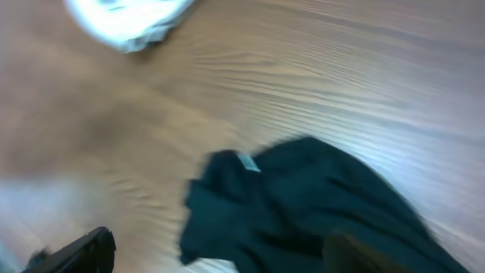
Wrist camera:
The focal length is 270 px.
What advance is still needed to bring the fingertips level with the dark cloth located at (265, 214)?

20.7 cm

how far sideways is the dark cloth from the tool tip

right: 6.0 cm

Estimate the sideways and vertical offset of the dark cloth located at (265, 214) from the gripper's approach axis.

right: 6.0 cm and down: 15.6 cm

